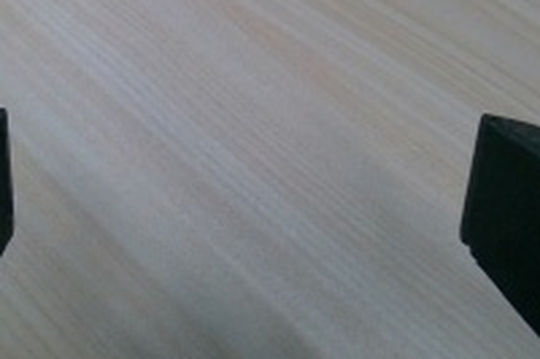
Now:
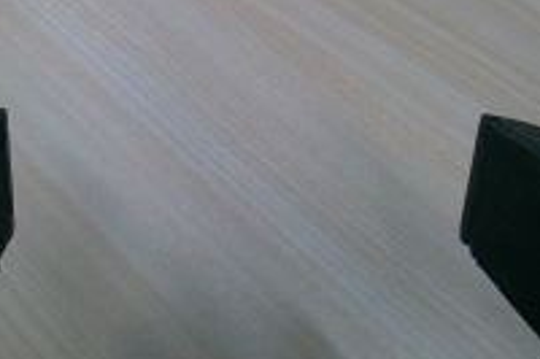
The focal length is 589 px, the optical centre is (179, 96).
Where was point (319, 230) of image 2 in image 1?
[308, 219]
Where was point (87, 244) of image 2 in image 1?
[85, 234]
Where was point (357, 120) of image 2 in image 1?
[343, 114]
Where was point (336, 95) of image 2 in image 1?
[322, 91]
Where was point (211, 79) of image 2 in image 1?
[203, 76]
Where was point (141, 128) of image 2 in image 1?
[136, 123]
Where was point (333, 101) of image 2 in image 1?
[319, 96]
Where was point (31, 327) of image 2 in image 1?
[32, 313]
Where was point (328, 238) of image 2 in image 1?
[315, 226]
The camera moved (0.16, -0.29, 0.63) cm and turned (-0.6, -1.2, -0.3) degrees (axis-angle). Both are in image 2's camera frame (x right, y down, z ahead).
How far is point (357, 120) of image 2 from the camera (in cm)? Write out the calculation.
In image 1: (343, 114)
Lens distortion: small
Corrected for the turn = (343, 114) rotated by (0.6, 1.2, 0.3) degrees = (356, 109)
Shift in y = 109 - 120 = -11 px
Pixels from centre = 109 - 96 = 13 px
Depth = (focal length * move down - pixels from centre * move ahead) / shift = (589 * (-0.29) - 13 * 0.63) / (-11) = (-170.81 - 8.19) / (-11) = -179 / (-11) = 16.3 cm
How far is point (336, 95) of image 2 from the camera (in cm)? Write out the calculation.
In image 1: (322, 91)
Lens distortion: small
Corrected for the turn = (322, 91) rotated by (0.6, 1.2, 0.3) degrees = (335, 86)
Shift in y = 86 - 95 = -9 px, too small to triangulate
Depth: about 16.5 cm
